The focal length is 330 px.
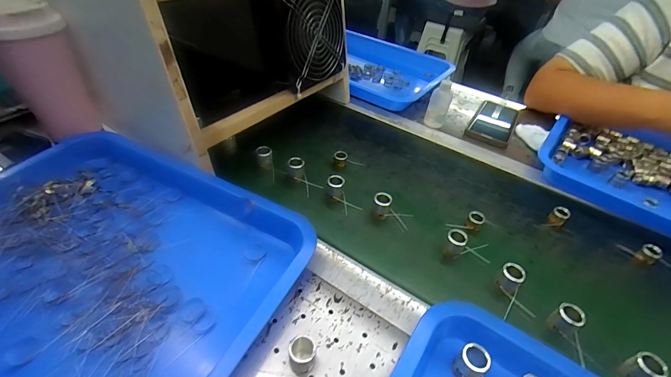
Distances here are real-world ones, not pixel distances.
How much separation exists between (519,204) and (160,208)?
1.606 feet

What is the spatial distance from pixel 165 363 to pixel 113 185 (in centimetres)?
24.6

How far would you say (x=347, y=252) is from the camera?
38.7 centimetres

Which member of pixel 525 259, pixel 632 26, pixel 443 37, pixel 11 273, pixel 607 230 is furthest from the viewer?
pixel 443 37

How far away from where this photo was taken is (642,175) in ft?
1.719

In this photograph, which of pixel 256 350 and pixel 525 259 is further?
pixel 525 259

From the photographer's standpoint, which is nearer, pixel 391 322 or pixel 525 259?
pixel 391 322

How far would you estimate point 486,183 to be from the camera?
1.678 feet

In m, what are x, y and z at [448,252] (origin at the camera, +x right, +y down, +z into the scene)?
(0.134, 0.077, 0.392)

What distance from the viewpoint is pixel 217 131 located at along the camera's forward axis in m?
0.424

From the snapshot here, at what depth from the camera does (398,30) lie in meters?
2.162

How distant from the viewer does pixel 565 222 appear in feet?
1.502

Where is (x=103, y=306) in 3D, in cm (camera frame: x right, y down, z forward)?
(-21.0, 10.7, 29.9)

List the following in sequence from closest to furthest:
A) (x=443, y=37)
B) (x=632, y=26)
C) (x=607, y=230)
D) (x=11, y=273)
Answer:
(x=11, y=273)
(x=607, y=230)
(x=632, y=26)
(x=443, y=37)

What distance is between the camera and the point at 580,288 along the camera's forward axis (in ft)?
1.243

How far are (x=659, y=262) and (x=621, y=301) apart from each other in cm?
10.0

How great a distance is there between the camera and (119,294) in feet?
1.010

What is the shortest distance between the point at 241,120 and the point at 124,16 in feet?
0.890

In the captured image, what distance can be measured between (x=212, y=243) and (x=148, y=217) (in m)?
0.092

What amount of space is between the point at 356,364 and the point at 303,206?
20.9 centimetres

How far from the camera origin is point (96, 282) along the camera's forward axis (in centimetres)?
32.4

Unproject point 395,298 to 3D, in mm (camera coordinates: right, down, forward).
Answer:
(63, 116, 347)
